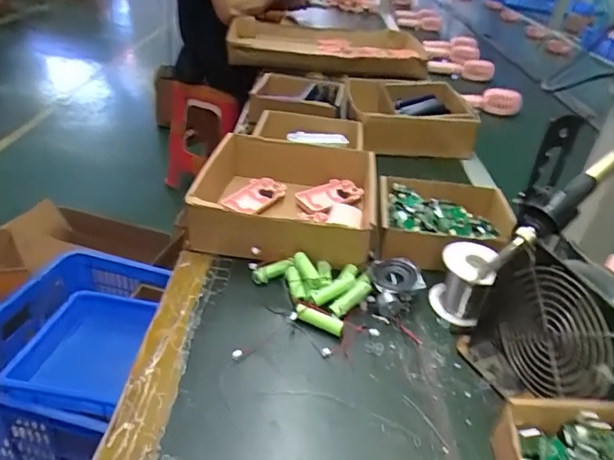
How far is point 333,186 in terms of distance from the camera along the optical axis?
26.79 inches

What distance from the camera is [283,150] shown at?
697 mm

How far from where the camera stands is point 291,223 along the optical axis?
20.08 inches

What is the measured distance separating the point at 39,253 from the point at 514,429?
133.6cm

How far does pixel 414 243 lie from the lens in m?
0.53

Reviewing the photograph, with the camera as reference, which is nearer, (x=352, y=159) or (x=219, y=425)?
(x=219, y=425)

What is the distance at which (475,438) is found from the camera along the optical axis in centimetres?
38.6

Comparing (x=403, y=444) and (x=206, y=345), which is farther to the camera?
(x=206, y=345)

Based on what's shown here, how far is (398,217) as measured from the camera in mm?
601

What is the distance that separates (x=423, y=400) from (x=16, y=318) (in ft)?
3.05

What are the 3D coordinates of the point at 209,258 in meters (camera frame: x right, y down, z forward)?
(-0.109, 0.033, 0.550)

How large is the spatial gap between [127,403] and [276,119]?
0.53 m

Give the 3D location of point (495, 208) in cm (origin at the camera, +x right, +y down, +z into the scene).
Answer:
(26.8, -3.1, 67.0)

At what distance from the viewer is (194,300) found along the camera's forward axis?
48.8 cm

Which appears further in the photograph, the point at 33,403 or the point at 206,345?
the point at 33,403

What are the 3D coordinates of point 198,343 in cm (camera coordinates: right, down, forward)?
(-10.0, 10.4, 45.0)

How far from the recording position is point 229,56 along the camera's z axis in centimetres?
121.1

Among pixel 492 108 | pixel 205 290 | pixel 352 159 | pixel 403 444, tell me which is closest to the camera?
pixel 403 444

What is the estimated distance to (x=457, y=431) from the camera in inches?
15.30

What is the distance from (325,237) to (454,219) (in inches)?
7.20

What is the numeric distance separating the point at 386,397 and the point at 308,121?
0.50 metres

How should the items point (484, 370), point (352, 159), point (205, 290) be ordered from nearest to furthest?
point (484, 370) < point (205, 290) < point (352, 159)

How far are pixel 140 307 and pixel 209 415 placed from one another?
0.62 m
